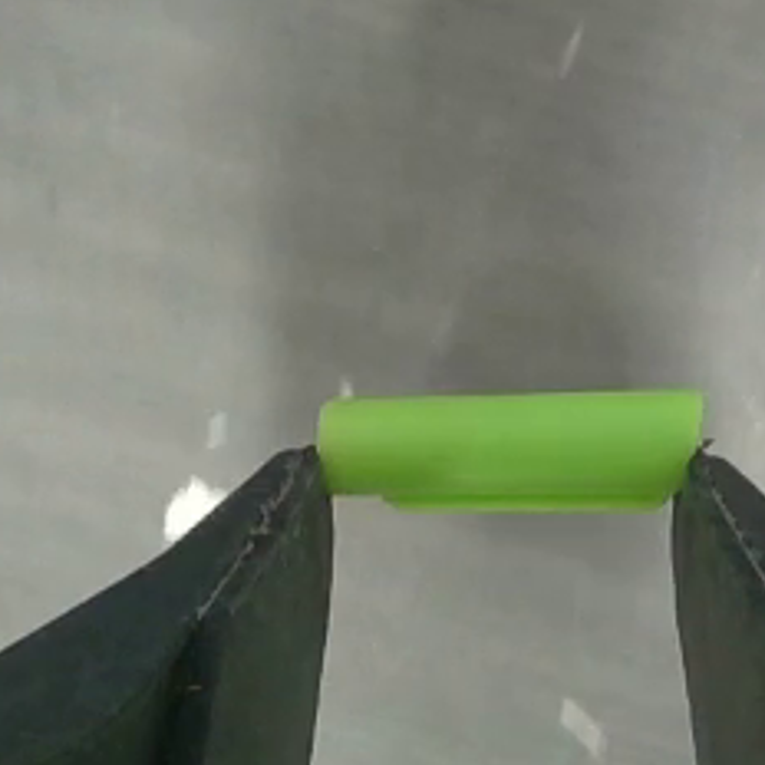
longest extent of the lime-green cap	4.0 centimeters
the lime-green cap width estimate	1.2 centimeters
the lime-green cap depth estimate	13.7 centimeters
